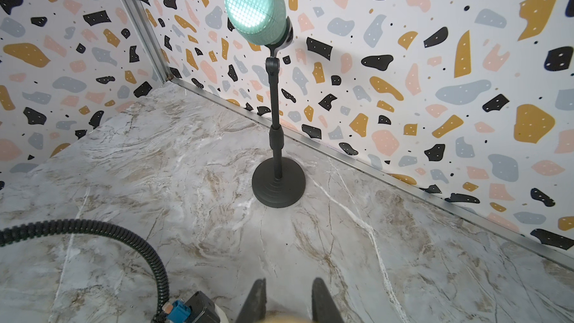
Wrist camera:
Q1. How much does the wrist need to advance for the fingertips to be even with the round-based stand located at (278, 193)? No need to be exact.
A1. 0.30 m.

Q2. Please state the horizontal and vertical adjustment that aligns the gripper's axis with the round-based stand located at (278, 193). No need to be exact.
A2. Left by 0.03 m, down by 0.15 m.

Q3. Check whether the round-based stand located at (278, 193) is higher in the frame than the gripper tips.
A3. Yes.

